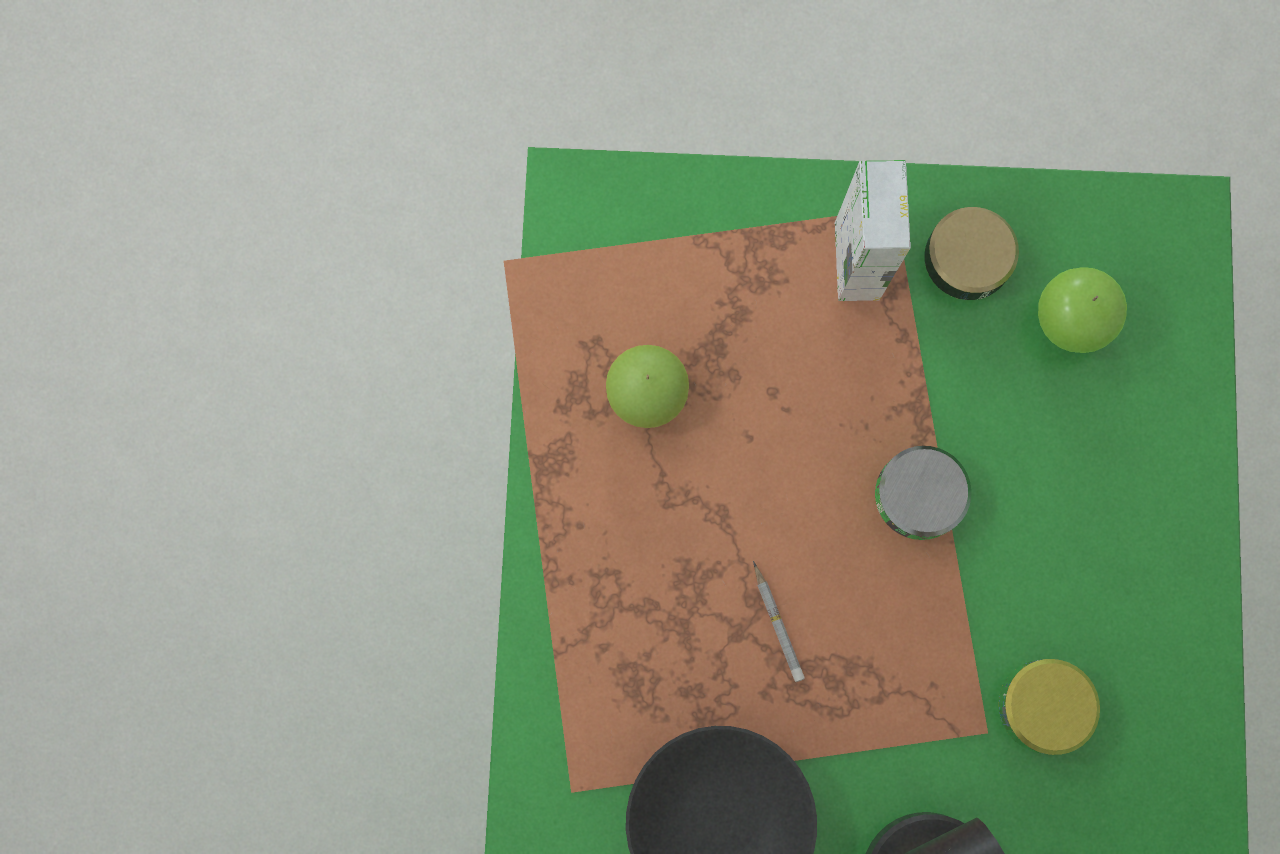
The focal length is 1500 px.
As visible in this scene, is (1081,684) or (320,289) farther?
(320,289)

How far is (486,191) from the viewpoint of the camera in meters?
2.302

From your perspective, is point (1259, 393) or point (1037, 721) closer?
point (1037, 721)

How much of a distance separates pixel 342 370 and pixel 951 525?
3.787ft

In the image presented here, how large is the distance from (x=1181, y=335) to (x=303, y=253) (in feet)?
4.405

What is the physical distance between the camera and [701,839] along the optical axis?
53.36 inches

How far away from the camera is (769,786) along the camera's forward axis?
1.357 m

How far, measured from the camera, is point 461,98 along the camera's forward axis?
2.329 meters

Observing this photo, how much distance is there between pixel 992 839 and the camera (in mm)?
1227

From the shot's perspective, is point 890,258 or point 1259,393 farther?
point 1259,393

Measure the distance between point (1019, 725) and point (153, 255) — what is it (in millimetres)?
1526

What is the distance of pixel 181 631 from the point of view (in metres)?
2.182

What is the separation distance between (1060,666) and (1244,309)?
1128mm

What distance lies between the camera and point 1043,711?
1.347 meters

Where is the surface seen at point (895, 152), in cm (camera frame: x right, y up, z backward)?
(39.4, 42.3, -231.2)

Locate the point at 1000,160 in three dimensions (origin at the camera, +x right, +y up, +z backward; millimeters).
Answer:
(555, 410, -2310)

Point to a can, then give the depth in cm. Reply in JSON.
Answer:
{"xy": [1049, 706], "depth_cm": 134.8}

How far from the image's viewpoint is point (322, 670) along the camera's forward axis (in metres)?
2.171
